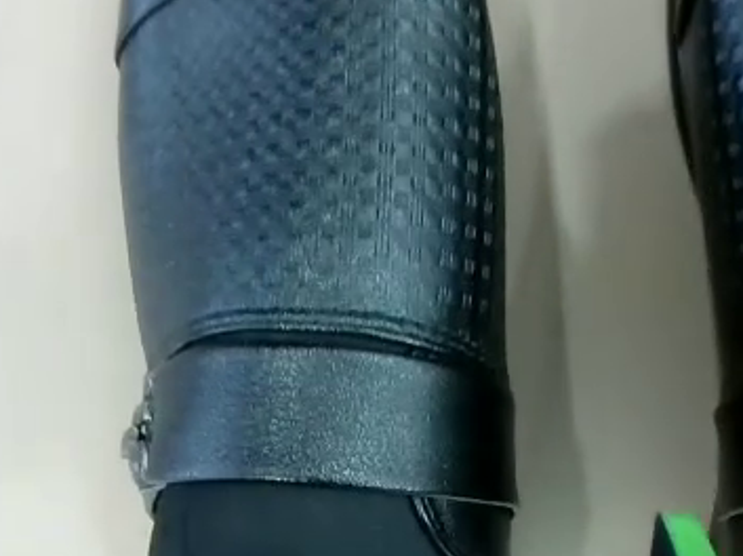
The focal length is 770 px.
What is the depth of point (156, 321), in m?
0.136
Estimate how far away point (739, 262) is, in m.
0.139
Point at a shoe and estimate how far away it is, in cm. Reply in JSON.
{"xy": [325, 449], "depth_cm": 11.7}
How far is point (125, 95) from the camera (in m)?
0.150
